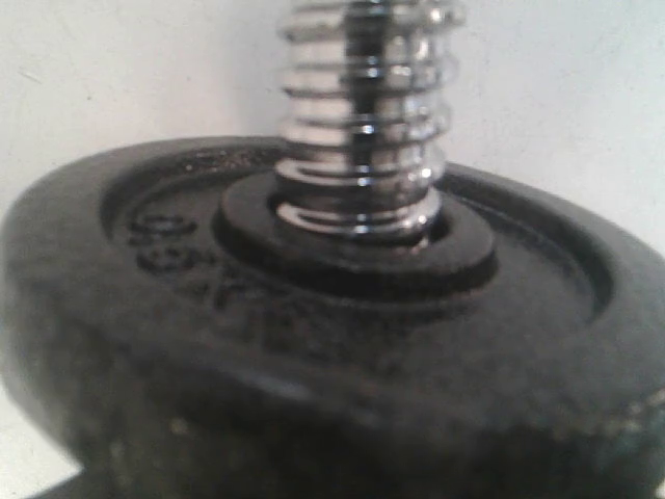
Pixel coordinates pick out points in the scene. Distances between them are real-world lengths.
Query: Checking: how far is the spot at pixel (662,59) from the spot at pixel (118,139)?
Result: 12.9 cm
Query: What distance is the spot at pixel (662,59) from the camera at?
Result: 12.5 cm
Query: Tell me how far into the scene the spot at pixel (514,151) sits, measured from the camera.
Result: 12.8 cm
Query: Can you tell how far the spot at pixel (554,88) is from the camera?
Result: 12.4 cm
Query: Estimate depth: the spot at pixel (29,182).
Result: 11.6 cm
Query: How far back from the lens is the spot at pixel (549,96)?
Result: 12.4 cm
Query: From where this photo was taken, how far away is the spot at pixel (118,139)?
Result: 11.4 cm
Query: In this picture, how far from the camera is the spot at pixel (229,25)?
Result: 11.0 cm
